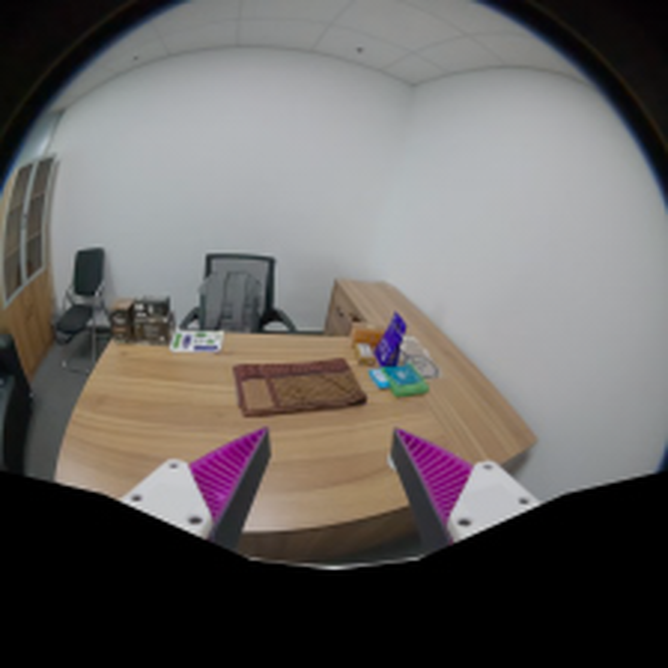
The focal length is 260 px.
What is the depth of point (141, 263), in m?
1.551
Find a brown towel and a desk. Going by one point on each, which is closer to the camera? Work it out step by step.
Brown towel: at (299, 386), depth ≈ 75.5 cm
Desk: at (150, 418), depth ≈ 51.7 cm
Depths: 51.7 < 75.5
Answer: desk
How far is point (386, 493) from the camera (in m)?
0.510
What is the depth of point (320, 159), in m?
1.620
